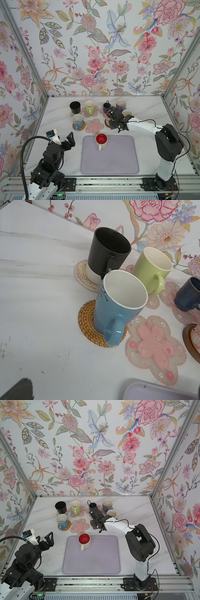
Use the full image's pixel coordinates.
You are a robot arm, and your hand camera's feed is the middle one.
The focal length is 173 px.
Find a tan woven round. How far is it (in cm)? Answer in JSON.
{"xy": [86, 319], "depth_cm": 34.6}
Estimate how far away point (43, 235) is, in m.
0.463
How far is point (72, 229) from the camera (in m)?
0.542
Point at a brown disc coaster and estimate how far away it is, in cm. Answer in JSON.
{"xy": [189, 346], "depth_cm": 41.5}
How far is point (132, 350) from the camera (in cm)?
34.9
